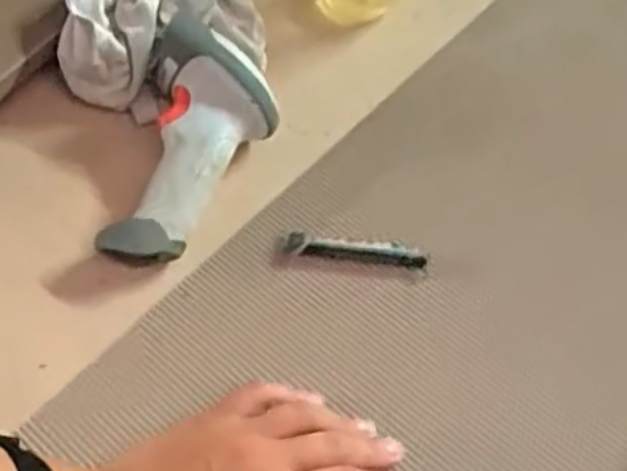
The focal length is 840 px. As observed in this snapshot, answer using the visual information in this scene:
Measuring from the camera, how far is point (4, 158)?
1.766ft

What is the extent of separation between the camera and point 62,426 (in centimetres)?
44.9

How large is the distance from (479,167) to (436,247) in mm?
71

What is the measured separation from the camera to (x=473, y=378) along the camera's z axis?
0.508m

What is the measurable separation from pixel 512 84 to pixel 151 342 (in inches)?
12.70

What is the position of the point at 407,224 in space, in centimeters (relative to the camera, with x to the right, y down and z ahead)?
(5.9, -0.7, 55.6)

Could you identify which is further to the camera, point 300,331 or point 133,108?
point 133,108

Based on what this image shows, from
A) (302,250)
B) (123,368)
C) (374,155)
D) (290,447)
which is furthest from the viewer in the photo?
(374,155)

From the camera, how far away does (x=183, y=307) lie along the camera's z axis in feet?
1.647

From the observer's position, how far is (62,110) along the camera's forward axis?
0.561m

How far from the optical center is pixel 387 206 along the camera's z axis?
0.560 meters

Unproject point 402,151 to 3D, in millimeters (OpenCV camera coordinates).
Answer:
(58, -57, 586)

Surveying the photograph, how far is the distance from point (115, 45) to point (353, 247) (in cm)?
20.5

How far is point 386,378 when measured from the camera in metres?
0.505

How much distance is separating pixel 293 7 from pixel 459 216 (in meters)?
0.213

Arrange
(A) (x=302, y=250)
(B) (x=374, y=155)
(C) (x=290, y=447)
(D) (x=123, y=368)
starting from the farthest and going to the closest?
(B) (x=374, y=155), (A) (x=302, y=250), (D) (x=123, y=368), (C) (x=290, y=447)

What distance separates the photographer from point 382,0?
65.4 centimetres

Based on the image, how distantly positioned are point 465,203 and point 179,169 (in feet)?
0.628

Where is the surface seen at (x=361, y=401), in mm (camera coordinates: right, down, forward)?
(26, 96, 495)

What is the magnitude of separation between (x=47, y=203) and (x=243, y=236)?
12.9 centimetres

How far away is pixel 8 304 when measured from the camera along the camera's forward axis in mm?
483

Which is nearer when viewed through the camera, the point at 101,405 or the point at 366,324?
the point at 101,405

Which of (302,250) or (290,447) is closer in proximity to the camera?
(290,447)
